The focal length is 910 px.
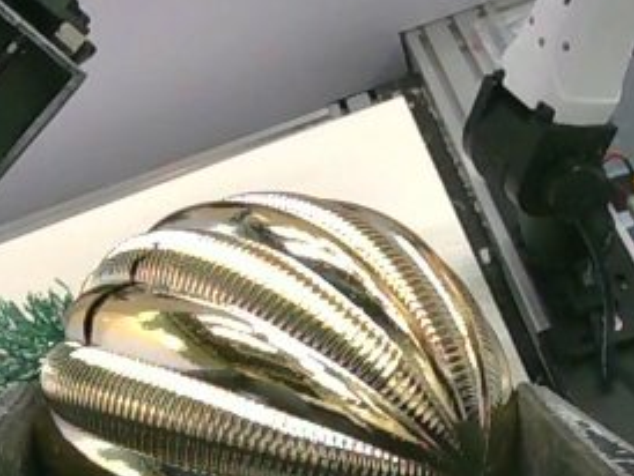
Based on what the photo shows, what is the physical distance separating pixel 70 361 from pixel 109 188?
78.8 centimetres

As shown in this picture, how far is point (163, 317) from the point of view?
0.13 m

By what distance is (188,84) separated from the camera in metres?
0.88

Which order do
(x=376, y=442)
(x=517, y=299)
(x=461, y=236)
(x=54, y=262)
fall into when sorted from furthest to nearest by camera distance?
(x=54, y=262)
(x=461, y=236)
(x=517, y=299)
(x=376, y=442)

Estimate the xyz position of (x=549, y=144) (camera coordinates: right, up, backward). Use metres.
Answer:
(0.139, 0.055, -0.548)

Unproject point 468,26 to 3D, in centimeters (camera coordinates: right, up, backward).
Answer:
(14.2, 19.8, -87.0)

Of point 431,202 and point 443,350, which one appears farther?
point 431,202

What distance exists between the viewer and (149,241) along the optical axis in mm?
137

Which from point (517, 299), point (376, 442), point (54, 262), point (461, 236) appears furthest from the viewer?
point (54, 262)

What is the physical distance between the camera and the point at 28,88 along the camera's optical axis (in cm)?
30.5

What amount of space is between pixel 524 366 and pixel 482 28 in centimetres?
37.1

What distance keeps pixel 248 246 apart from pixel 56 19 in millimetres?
199

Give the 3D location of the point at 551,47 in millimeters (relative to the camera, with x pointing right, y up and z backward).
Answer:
(135, 110, -534)

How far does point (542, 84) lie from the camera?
0.54 metres

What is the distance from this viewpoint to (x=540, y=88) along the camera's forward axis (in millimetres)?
545

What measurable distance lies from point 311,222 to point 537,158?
43.8 cm

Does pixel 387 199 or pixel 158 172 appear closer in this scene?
pixel 387 199

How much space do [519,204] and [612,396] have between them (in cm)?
13.9

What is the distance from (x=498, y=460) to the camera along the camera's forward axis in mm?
133

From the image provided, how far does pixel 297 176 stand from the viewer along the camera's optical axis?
2.653ft

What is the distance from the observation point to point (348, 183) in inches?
30.94
